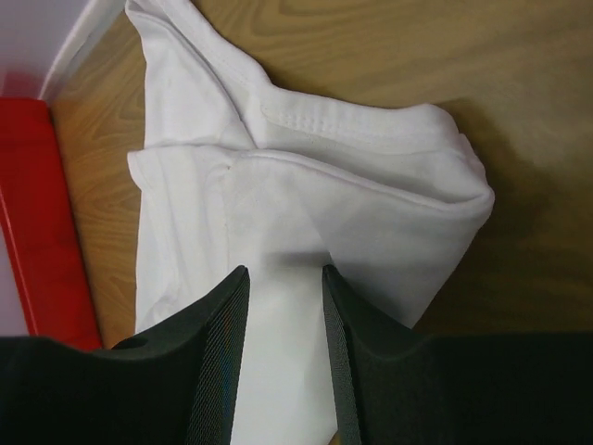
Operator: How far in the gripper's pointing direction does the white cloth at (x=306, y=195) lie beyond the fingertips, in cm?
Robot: 1.6
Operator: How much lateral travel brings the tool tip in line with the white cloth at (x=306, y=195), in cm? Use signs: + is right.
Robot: +0.9
